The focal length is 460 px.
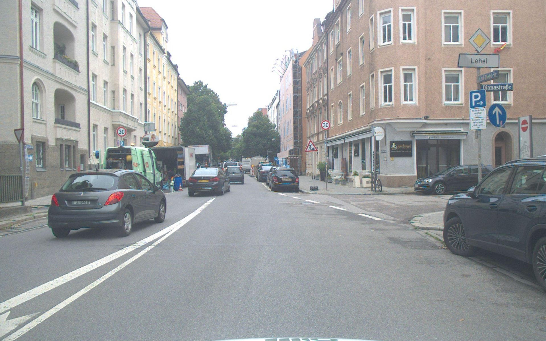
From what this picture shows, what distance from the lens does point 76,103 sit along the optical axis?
3021 cm

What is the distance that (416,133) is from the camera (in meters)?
27.4

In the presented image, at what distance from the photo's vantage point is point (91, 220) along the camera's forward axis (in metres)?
9.65

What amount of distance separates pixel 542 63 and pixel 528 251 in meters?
26.3

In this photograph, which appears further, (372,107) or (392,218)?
(372,107)

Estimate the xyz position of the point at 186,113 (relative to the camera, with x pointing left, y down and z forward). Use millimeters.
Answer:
(14792, -8359, 74769)

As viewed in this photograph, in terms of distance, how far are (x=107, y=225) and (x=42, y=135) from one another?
17863mm

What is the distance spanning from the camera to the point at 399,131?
27.6 m

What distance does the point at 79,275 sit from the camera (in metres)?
6.59

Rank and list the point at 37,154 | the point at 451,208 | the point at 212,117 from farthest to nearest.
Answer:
1. the point at 212,117
2. the point at 37,154
3. the point at 451,208

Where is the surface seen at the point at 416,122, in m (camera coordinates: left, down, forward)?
(-8.23, -2.58, 27.18)

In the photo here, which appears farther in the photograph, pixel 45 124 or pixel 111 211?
pixel 45 124

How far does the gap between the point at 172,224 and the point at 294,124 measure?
61.9 meters

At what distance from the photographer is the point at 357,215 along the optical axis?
1440cm

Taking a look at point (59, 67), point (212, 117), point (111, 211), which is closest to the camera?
point (111, 211)

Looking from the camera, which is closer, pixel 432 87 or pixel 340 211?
pixel 340 211

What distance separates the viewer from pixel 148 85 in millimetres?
54497

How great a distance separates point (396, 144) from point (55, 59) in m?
20.4

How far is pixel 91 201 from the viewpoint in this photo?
32.3ft

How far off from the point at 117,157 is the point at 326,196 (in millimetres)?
10819

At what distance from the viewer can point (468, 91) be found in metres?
27.8

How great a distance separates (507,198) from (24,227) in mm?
12489

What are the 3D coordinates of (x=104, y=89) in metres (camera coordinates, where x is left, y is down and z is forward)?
(13.68, -5.93, 36.24)
